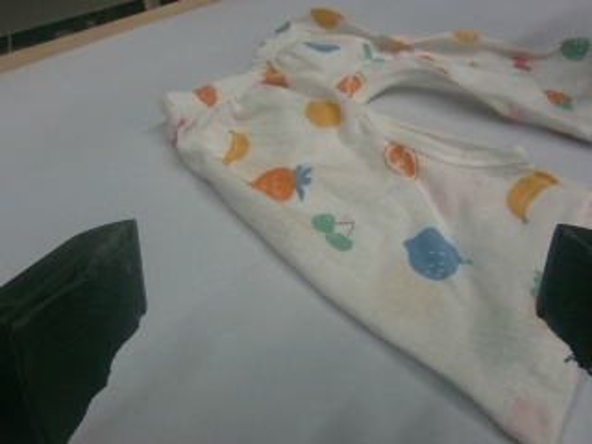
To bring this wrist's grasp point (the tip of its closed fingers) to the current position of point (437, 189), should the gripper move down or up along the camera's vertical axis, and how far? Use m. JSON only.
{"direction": "up", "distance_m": 0.026}

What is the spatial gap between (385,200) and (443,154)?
0.06m

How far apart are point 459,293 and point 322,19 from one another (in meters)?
0.29

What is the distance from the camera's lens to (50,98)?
31.9 centimetres

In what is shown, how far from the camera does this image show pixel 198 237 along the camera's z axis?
0.21m

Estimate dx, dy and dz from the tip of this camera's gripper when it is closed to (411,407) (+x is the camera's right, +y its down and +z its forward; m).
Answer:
(0.032, 0.062, 0.035)

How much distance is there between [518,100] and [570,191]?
0.313ft

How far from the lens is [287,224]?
20.9 cm

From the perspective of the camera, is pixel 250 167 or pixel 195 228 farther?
pixel 250 167

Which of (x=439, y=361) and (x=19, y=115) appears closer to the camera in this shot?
(x=439, y=361)

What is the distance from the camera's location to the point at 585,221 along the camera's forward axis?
21.2 cm

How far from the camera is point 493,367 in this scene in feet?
0.52

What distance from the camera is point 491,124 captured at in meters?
0.28

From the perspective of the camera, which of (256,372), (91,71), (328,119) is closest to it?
(256,372)

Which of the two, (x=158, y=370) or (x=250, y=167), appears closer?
(x=158, y=370)

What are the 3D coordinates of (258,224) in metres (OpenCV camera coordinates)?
(-0.020, 0.001, 0.211)

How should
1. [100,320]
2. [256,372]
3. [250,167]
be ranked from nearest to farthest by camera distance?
[100,320] < [256,372] < [250,167]

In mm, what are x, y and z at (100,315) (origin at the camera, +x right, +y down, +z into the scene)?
(-35, 17, 72)

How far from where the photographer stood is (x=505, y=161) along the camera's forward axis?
9.77 inches

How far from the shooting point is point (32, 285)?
6.3cm

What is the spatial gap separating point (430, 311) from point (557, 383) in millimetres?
54

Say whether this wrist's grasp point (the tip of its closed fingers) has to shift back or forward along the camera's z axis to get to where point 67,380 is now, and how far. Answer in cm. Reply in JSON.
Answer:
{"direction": "back", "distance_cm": 4.9}

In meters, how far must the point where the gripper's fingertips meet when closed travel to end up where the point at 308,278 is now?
0.08

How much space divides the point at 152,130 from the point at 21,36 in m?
1.71

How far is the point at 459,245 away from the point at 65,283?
0.18 m

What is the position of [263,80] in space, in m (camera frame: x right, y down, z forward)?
(-0.024, -0.107, 0.304)

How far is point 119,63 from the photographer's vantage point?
0.36 meters
